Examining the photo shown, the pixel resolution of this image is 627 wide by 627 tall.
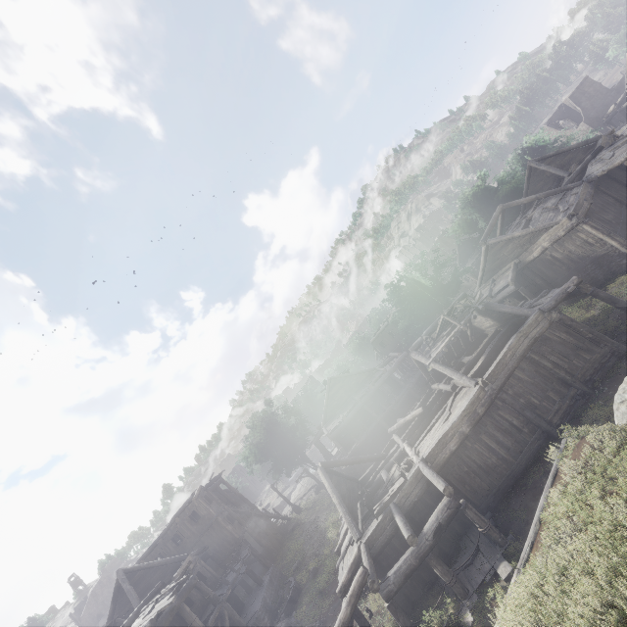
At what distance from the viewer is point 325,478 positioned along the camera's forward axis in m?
18.3

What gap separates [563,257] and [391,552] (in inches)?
828

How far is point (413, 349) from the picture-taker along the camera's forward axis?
65.9 ft

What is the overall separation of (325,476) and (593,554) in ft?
48.3

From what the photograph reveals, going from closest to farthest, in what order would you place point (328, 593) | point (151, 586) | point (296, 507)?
point (328, 593)
point (151, 586)
point (296, 507)

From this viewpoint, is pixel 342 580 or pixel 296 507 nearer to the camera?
pixel 342 580

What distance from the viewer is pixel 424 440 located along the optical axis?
54.4 feet

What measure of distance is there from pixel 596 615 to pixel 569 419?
11.6 meters

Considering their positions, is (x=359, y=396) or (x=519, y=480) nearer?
(x=519, y=480)

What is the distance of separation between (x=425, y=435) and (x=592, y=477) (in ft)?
35.2

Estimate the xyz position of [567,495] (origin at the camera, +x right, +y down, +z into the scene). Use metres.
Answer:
(5.50, 3.93, 6.78)

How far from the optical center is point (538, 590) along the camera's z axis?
5707mm

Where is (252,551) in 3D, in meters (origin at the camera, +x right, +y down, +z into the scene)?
(-5.07, 19.66, 25.94)

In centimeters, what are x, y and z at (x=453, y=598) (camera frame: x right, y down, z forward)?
(522, 1064, 1172)

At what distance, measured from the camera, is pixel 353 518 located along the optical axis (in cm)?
1560

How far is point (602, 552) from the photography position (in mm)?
5227

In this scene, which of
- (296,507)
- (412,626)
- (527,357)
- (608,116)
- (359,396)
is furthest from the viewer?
(608,116)

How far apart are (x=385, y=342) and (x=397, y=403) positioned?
12.5 m

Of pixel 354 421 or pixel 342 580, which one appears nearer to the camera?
pixel 342 580

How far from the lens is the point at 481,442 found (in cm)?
1426

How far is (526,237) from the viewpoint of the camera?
22.1 meters

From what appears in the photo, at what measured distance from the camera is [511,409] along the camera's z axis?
14328mm

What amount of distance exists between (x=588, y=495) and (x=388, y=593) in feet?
28.9
